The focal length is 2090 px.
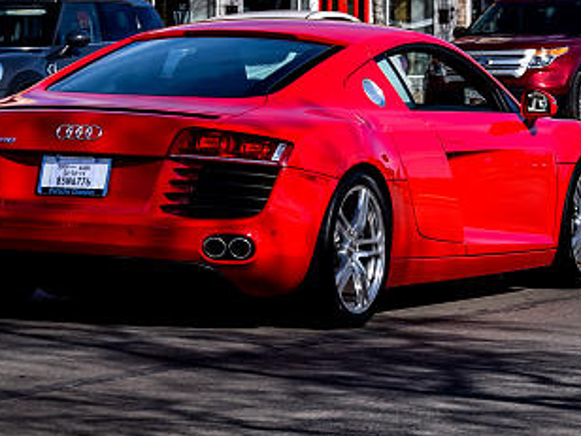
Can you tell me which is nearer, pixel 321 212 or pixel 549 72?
pixel 321 212

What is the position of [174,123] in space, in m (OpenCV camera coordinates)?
(-0.49, -0.40, 8.82)

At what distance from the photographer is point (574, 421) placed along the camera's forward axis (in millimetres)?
7276

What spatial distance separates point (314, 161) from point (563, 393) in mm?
1656

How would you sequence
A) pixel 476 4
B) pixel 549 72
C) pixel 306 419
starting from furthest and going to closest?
pixel 476 4 → pixel 549 72 → pixel 306 419

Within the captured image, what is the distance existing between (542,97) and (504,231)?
83 centimetres

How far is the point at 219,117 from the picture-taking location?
886 cm

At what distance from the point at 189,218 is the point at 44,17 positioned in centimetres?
1346

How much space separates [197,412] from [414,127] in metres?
2.93

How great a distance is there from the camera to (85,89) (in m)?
9.66

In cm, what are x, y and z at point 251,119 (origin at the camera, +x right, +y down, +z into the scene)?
(-16, -42, 889)

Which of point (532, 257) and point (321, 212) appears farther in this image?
point (532, 257)

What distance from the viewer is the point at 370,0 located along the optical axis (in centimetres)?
3775

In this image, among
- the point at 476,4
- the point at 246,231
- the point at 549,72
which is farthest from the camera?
the point at 476,4

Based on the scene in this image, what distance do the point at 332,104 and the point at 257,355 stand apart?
1404mm

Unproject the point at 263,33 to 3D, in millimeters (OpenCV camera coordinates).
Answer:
(-131, -887, 9985)

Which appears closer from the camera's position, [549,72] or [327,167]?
[327,167]

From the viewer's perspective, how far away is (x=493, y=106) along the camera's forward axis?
1078 centimetres

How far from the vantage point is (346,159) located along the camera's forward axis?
9.08 meters

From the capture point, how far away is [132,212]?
8.78 m

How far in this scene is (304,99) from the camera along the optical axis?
9.32 m

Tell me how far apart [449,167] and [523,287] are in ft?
5.31

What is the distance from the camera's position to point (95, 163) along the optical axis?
891 centimetres
